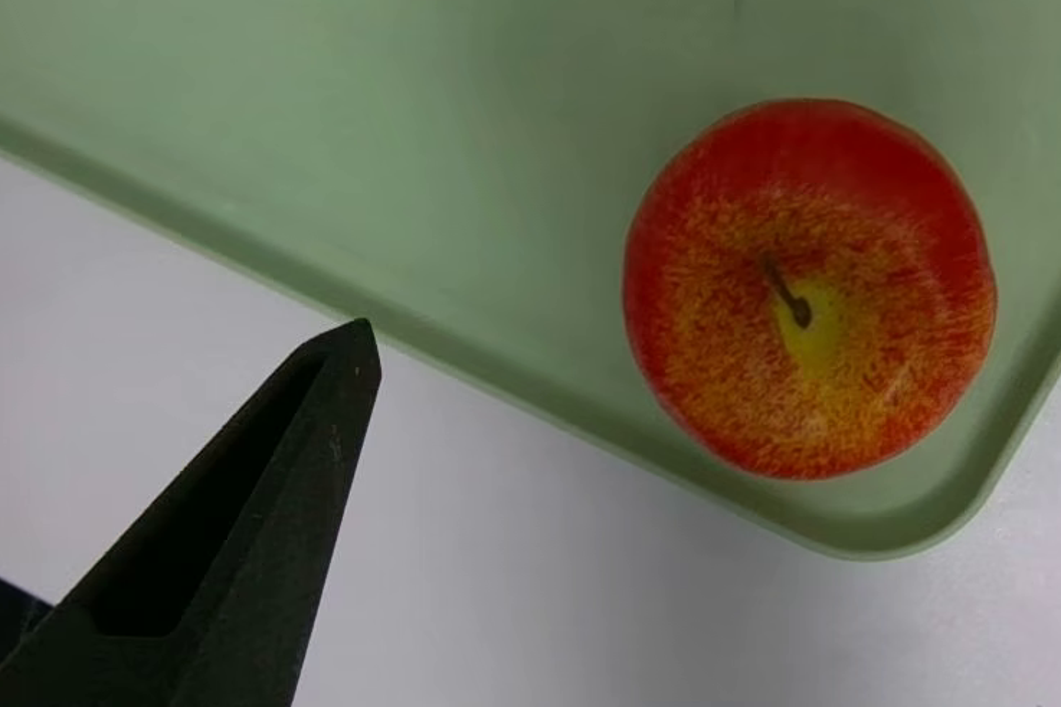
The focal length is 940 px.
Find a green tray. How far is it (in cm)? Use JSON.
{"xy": [376, 71], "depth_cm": 24.9}
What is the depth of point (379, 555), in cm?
28.4
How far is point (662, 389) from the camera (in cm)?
18.7
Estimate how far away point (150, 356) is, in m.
0.28
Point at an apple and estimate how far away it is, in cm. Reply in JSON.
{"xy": [805, 255], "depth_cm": 17.3}
